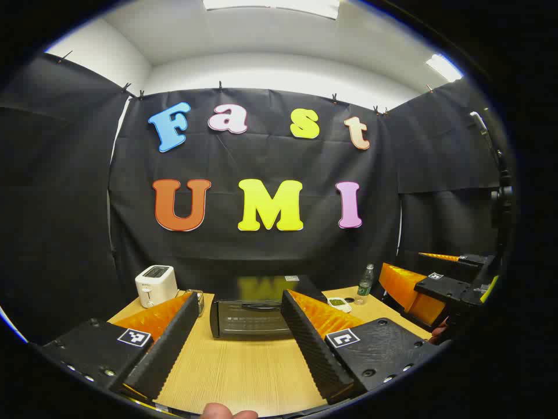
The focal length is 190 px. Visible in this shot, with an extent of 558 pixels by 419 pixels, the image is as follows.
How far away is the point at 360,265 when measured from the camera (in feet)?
3.151

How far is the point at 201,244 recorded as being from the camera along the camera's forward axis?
81.3 cm

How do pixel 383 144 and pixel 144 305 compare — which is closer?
pixel 144 305

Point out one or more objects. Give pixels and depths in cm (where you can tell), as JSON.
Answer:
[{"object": "white two-slot toaster", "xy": [156, 284], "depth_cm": 47.5}, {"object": "light wooden desk", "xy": [235, 372]}, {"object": "green label", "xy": [365, 284], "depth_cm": 63.1}]

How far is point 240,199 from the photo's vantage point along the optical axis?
2.901ft

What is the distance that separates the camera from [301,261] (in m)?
0.911

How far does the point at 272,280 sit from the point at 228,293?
16.7cm

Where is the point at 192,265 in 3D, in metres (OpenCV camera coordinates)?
(-0.409, 0.309, 0.784)

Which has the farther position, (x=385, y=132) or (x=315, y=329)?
(x=385, y=132)

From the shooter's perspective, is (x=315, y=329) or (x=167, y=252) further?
(x=167, y=252)

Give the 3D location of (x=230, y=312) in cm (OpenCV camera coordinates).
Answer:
(-11.1, 29.7, 39.1)

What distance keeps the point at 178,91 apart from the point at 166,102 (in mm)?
131

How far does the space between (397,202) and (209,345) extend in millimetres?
1249

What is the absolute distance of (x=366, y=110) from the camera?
1082 millimetres

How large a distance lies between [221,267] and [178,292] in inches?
9.88

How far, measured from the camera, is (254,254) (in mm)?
870

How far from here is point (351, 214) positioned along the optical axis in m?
0.967

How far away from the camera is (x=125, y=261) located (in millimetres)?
664
